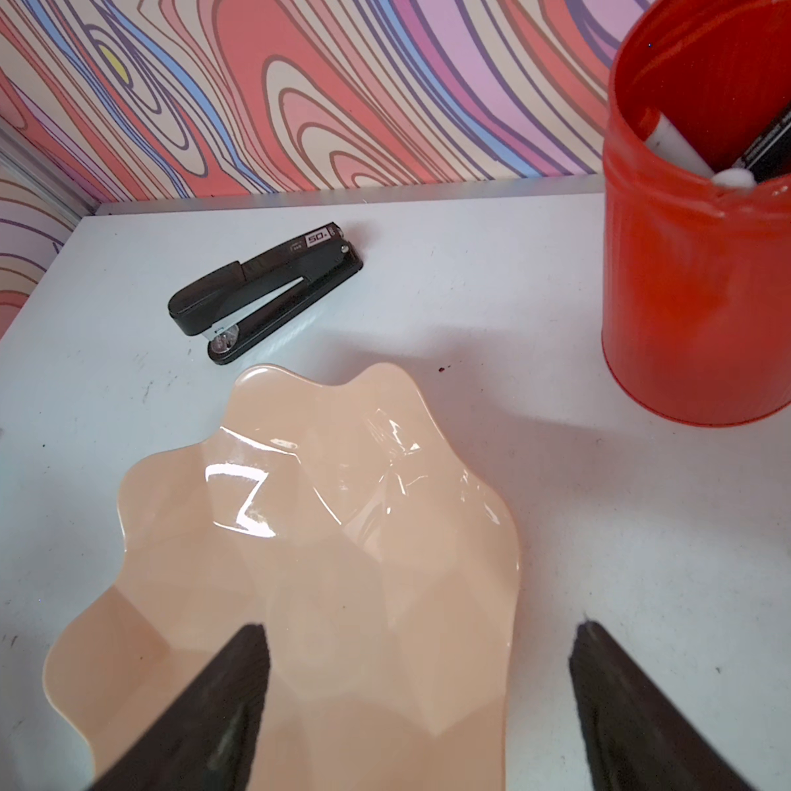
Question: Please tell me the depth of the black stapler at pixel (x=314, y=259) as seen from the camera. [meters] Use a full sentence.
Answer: Along the camera's viewing axis, the black stapler at pixel (x=314, y=259) is 0.356 meters out.

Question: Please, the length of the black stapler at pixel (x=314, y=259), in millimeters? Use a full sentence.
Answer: A ruler laid along the black stapler at pixel (x=314, y=259) would read about 142 millimeters.

